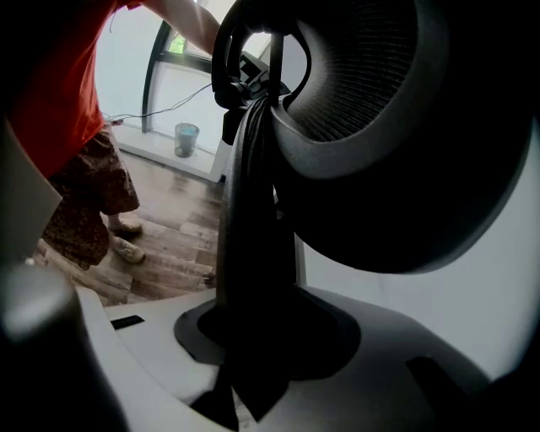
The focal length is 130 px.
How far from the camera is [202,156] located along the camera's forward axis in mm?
1189

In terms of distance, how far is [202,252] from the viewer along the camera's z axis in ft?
2.813

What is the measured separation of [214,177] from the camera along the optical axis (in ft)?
3.905

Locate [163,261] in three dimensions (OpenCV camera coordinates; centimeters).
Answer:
(-70.7, 29.9, 67.6)

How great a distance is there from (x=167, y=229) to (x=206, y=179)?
2.092 feet

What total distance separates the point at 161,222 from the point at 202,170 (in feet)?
2.078

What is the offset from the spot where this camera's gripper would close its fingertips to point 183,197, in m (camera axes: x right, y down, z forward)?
(-0.741, -0.219, 0.871)

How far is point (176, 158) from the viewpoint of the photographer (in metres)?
1.029

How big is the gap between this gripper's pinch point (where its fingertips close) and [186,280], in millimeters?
889

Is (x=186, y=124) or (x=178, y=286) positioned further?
(x=186, y=124)

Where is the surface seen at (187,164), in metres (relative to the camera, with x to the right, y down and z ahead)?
(-0.797, -0.498, 1.066)

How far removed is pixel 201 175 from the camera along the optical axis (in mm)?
1168

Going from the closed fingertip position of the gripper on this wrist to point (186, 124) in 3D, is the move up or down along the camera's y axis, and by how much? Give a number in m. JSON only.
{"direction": "up", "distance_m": 0.906}

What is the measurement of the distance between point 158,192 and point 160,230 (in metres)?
0.351

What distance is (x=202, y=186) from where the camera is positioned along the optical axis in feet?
3.745

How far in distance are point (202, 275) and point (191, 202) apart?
2.018 feet

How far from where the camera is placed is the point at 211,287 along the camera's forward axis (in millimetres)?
768

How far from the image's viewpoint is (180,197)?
957 mm

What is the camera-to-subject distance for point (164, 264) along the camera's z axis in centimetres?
66.9

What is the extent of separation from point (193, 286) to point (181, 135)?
121.9 cm

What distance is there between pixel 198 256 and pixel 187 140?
1.007m

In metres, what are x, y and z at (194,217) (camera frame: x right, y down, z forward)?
(-0.615, 0.009, 0.954)

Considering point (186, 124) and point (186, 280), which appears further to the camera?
point (186, 124)
